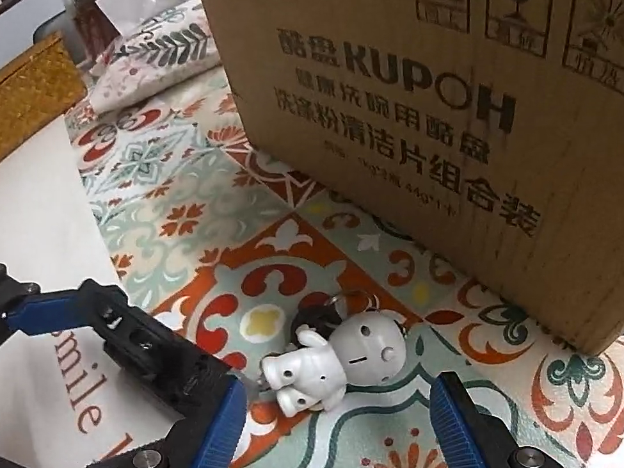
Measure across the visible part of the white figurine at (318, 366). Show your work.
Real size ≈ 4.8 cm
Edges: (273, 389), (399, 326)
Size in the image = sqrt((399 - 273)^2 + (389 - 326)^2) = 141 px
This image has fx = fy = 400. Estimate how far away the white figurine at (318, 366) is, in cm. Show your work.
Distance = focal length * real size / size in the image = 400 * 4.8 / 141 = 13.6 cm
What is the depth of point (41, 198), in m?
0.27
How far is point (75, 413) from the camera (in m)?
0.15
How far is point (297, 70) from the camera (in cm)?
15.1
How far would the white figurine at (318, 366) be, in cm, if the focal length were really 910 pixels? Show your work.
Distance = focal length * real size / size in the image = 910 * 4.8 / 141 = 31.0 cm
